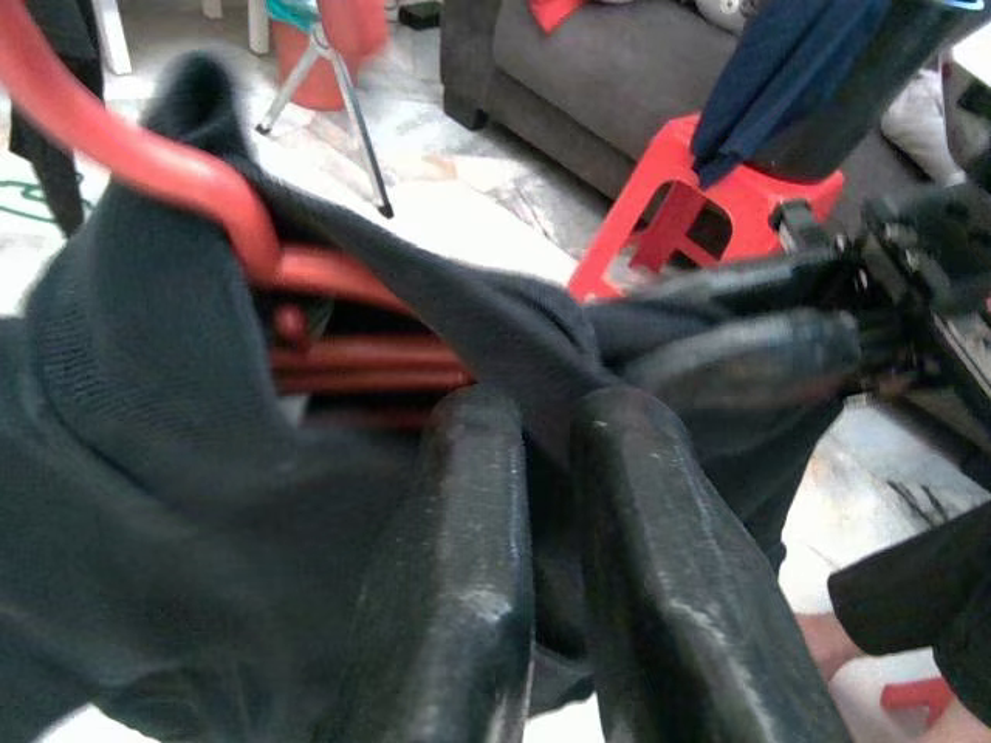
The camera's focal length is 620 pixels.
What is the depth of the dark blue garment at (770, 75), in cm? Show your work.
Actual span ≈ 12.6 cm
Edge pixels: (736, 51), (815, 106)
Apparent span = √((815 − 736)² + (106 − 51)²) = 96 px
Distance = focal length × actual span / apparent span = 620 × 12.6 / 96 = 81.4 cm
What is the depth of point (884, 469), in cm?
109.1
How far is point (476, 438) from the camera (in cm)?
7.4
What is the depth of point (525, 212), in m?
1.27
